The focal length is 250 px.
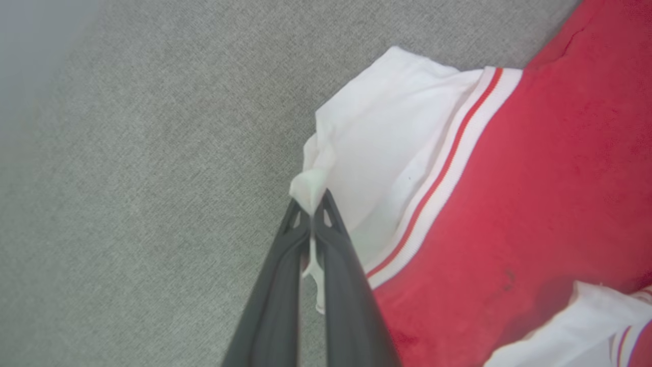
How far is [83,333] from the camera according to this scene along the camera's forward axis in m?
0.16

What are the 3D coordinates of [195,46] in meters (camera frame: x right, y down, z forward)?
(-0.082, -0.081, 0.152)

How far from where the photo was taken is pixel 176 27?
15.3 cm

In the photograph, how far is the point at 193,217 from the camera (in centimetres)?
15.0

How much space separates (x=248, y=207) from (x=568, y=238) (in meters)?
0.19

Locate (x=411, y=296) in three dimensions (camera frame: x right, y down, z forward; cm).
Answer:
(4.8, 6.9, 14.1)

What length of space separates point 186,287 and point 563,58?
0.26 meters

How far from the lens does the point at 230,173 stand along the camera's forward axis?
0.15 m

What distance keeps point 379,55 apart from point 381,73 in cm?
1.1

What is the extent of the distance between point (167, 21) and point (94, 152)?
0.320ft

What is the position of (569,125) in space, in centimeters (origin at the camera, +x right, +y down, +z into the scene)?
(14.4, -3.0, 14.2)

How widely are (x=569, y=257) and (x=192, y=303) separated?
0.23 meters

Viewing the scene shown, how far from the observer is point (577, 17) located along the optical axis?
139 mm

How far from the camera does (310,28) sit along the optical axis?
14.6cm

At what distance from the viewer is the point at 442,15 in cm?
14.2

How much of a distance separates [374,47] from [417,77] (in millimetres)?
31

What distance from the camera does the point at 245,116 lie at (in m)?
0.15

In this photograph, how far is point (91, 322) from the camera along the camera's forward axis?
15.5 cm
